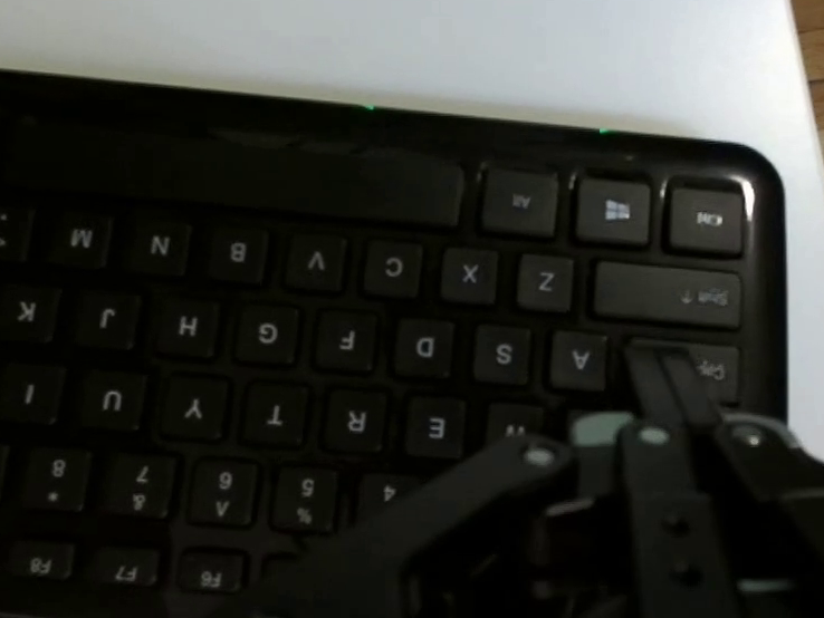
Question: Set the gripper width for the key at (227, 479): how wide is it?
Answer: 0.015 metres

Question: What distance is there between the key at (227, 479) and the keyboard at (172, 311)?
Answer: 0.042 metres

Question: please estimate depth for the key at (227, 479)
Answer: 0.190 metres

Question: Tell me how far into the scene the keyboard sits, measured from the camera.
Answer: 0.196 metres

